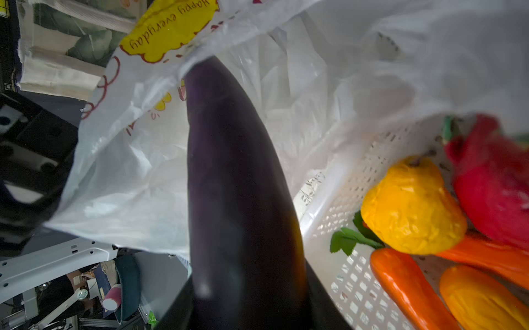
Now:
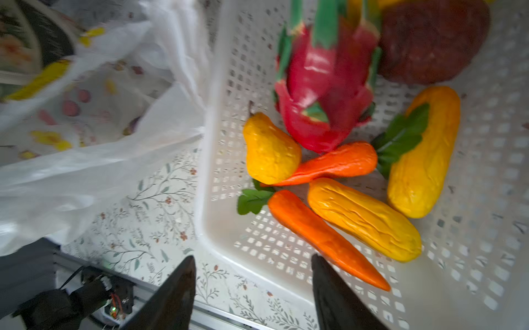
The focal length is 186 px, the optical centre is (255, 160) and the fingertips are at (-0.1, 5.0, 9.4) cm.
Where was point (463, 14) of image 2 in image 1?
out of view
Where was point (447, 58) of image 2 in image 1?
out of view
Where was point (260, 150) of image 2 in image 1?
[412, 217]
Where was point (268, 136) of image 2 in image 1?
[431, 202]
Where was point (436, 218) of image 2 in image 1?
out of view
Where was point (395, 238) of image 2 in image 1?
out of view
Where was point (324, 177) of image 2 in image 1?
[486, 273]
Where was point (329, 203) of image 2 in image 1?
[489, 322]
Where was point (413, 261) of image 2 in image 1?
out of view
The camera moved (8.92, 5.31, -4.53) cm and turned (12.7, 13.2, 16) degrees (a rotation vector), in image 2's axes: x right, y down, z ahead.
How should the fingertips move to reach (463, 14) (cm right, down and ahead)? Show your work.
In image 1: out of view, so can't triangulate
Depth ≈ 14.1 cm
Right of the camera ≈ 15.9 cm
Down from the camera ≈ -10.4 cm
Offset = (right, down, depth) − fingertips = (15.9, -10.4, 14.1) − (-0.1, 5.0, 9.4) = (16.0, -15.4, 4.7) cm
Between the fingers? no
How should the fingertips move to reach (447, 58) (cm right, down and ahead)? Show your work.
In image 1: out of view, so can't triangulate
Depth ≈ 15.1 cm
Right of the camera ≈ 15.7 cm
Down from the camera ≈ -7.8 cm
Offset = (right, down, depth) − fingertips = (15.7, -7.8, 15.1) − (-0.1, 5.0, 9.4) = (15.8, -12.8, 5.7) cm
Between the fingers? no
